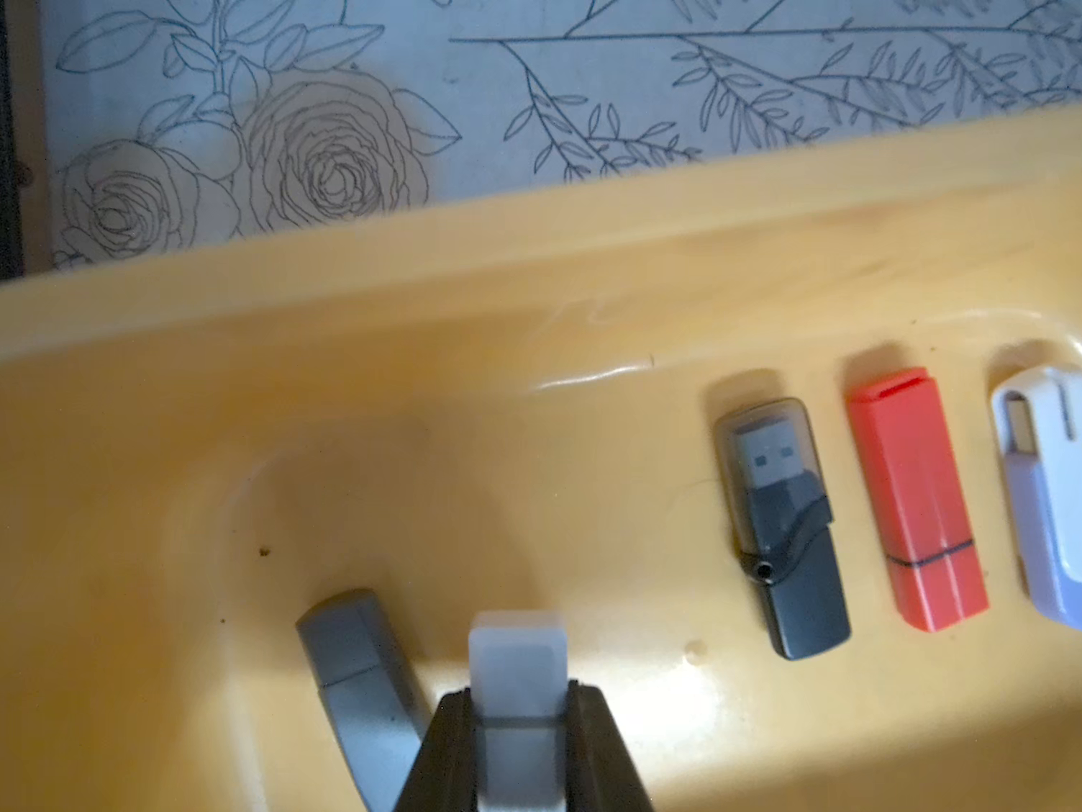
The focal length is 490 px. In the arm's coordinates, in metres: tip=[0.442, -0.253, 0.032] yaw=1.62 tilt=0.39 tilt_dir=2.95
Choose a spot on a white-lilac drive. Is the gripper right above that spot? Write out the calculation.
White-lilac drive: pixel (1060, 493)
Spot straight below the gripper: (509, 705)
Gap right in the image ≈ 0.121 m
Gap up in the image ≈ 0.036 m
Image right, in the arm's axes = (cos(yaw), sin(yaw)) = (cos(1.62), sin(1.62)) = (-0.049, 0.999)
Image up, in the arm's axes = (-sin(yaw), cos(yaw)) = (-0.999, -0.049)
Move = gap right × image right + gap up × image up = 0.121 × (-0.049, 0.999) + 0.036 × (-0.999, -0.049) = (-0.042, 0.119) m
Goal = tip + move = (0.442, -0.253) + (-0.042, 0.119) = (0.400, -0.134) m
Distance to move = √((-0.042)² + 0.119²) = 0.126 m
Lined up (within 0.02 m)? 0.126 ≥ 0.02, so no
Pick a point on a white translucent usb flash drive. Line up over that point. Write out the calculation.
White translucent usb flash drive: pixel (516, 657)
Spot straight below the gripper: (509, 705)
Gap right in the image ≈ 0.001 m
Gap up in the image ≈ 0.013 m
Image right, in the arm's axes = (cos(yaw), sin(yaw)) = (cos(1.62), sin(1.62)) = (-0.049, 0.999)
Image up, in the arm's axes = (-sin(yaw), cos(yaw)) = (-0.999, -0.049)
Move = gap right × image right + gap up × image up = 0.001 × (-0.049, 0.999) + 0.013 × (-0.999, -0.049) = (-0.013, 0.000) m
Goal = tip + move = (0.442, -0.253) + (-0.013, 0.000) = (0.429, -0.253) m
Distance to move = √((-0.013)² + 0.000²) = 0.013 m
Lined up to begin with (within 0.02 m)? 0.013 < 0.02, so yes
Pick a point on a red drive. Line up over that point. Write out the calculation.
Red drive: pixel (914, 502)
Spot straight below the gripper: (509, 705)
Gap right in the image ≈ 0.088 m
Gap up in the image ≈ 0.035 m
Image right, in the arm's axes = (cos(yaw), sin(yaw)) = (cos(1.62), sin(1.62)) = (-0.049, 0.999)
Image up, in the arm's axes = (-sin(yaw), cos(yaw)) = (-0.999, -0.049)
Move = gap right × image right + gap up × image up = 0.088 × (-0.049, 0.999) + 0.035 × (-0.999, -0.049) = (-0.039, 0.086) m
Goal = tip + move = (0.442, -0.253) + (-0.039, 0.086) = (0.403, -0.167) m
Distance to move = √((-0.039)² + 0.086²) = 0.094 m
Lined up to begin with (within 0.02 m)? 0.094 ≥ 0.02, so no
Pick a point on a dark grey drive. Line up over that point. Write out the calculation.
Dark grey drive: pixel (787, 538)
Spot straight below the gripper: (509, 705)
Gap right in the image ≈ 0.060 m
Gap up in the image ≈ 0.027 m
Image right, in the arm's axes = (cos(yaw), sin(yaw)) = (cos(1.62), sin(1.62)) = (-0.049, 0.999)
Image up, in the arm's axes = (-sin(yaw), cos(yaw)) = (-0.999, -0.049)
Move = gap right × image right + gap up × image up = 0.060 × (-0.049, 0.999) + 0.027 × (-0.999, -0.049) = (-0.030, 0.059) m
Goal = tip + move = (0.442, -0.253) + (-0.030, 0.059) = (0.412, -0.194) m
Distance to move = √((-0.030)² + 0.059²) = 0.066 m
Lined up to begin with (within 0.02 m)? 0.066 ≥ 0.02, so no
